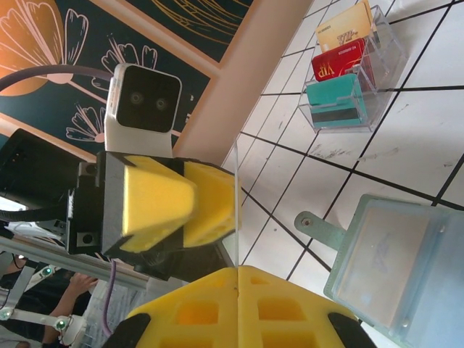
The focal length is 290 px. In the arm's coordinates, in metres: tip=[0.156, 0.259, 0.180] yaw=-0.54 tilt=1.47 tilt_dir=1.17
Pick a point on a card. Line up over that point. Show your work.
Card: at (235, 203)
Spot straight below the gripper: below the image
Offset right in the image ≈ -0.012 m
Offset up in the image ≈ 0.058 m
Image right, in the arm's axes = (cos(yaw), sin(yaw)) = (cos(-0.54), sin(-0.54)) = (0.858, -0.514)
Image up, in the arm's axes = (-sin(yaw), cos(yaw)) = (0.514, 0.858)
Move = offset right · image right + offset up · image up = -0.012 · (0.858, -0.514) + 0.058 · (0.514, 0.858) = (0.020, 0.056) m
New position = tip + move = (0.156, 0.259) + (0.020, 0.056) = (0.176, 0.315) m
Length of the move = √(0.020² + 0.056²) = 0.059 m
Lined up to begin with (within 0.02 m)? 0.059 ≥ 0.02, so no
